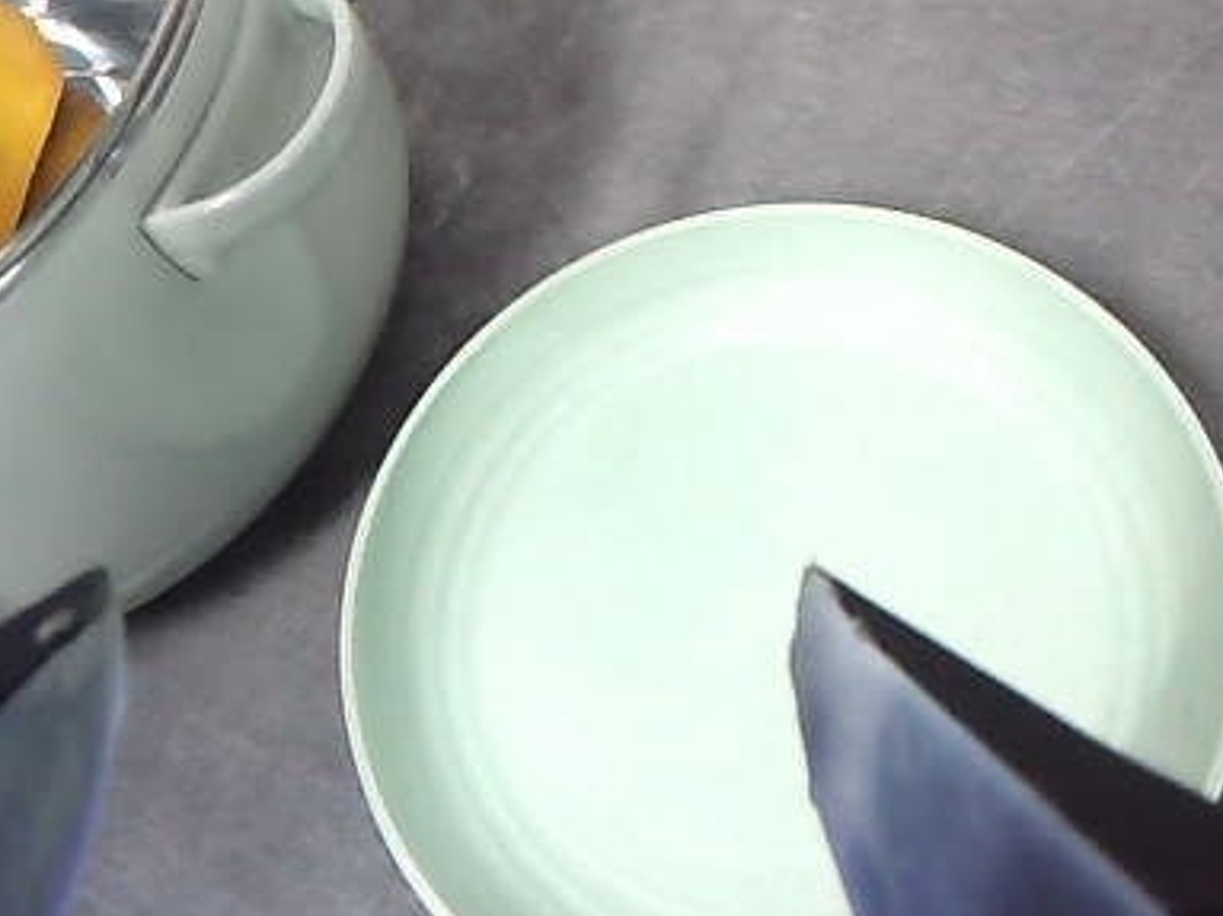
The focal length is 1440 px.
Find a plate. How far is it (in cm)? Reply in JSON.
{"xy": [742, 397], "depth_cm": 37.0}
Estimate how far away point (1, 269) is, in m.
0.30
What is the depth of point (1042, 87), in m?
0.39
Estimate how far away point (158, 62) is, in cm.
31.4
